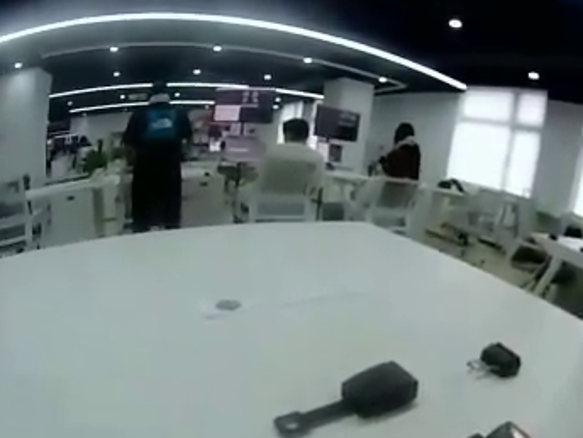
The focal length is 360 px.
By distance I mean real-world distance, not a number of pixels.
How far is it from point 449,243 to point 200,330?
329.1 cm

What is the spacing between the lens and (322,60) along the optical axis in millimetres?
4909

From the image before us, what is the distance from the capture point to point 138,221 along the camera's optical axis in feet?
9.14

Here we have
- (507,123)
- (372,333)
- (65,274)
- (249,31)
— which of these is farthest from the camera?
(249,31)

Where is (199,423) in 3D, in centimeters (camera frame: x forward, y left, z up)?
(29.5, 9.5, -18.7)

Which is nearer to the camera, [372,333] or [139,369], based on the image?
[139,369]

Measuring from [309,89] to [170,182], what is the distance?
12.616 feet

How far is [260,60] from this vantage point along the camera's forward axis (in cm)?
527.2

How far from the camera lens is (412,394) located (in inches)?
12.86

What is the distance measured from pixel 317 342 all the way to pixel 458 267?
586mm

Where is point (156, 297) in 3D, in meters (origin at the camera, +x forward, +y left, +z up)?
(0.587, 0.238, -0.124)

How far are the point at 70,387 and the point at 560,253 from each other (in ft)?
6.50

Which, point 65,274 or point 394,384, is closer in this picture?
point 394,384

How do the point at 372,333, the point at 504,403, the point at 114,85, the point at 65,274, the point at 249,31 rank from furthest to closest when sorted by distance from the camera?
the point at 114,85
the point at 249,31
the point at 65,274
the point at 372,333
the point at 504,403

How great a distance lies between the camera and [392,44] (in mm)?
4222

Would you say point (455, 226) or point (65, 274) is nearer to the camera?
point (65, 274)

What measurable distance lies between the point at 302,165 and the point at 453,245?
1.68 m

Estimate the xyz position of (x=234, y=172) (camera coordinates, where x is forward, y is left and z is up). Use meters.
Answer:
(3.491, 0.556, 0.471)

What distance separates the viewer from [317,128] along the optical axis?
3.92 metres

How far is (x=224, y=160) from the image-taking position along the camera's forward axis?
360.4 centimetres

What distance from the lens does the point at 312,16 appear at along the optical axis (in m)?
3.86

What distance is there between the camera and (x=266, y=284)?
66.6cm

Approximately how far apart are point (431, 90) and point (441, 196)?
2107 mm
